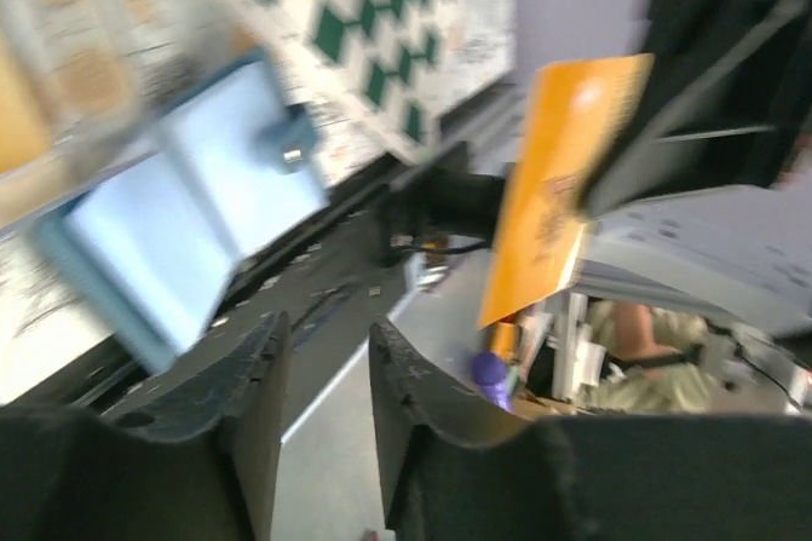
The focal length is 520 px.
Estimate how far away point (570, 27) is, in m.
0.660
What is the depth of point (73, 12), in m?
0.219
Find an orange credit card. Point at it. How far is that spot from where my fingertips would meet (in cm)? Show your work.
Where the fingertips would meet: at (326, 321), depth ~ 14.9 cm
Orange credit card: at (586, 92), depth ~ 14.7 cm
Ahead = object depth - fingertip depth = 14.7 - 14.9 = -0.2 cm
Right of the fingertips ~ 7.4 cm
Down from the fingertips ~ -6.5 cm
Distance = sqrt(ahead**2 + right**2 + down**2) = sqrt((-0.2)**2 + 7.4**2 + (-6.5)**2) = 9.9 cm
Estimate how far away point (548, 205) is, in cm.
16.6
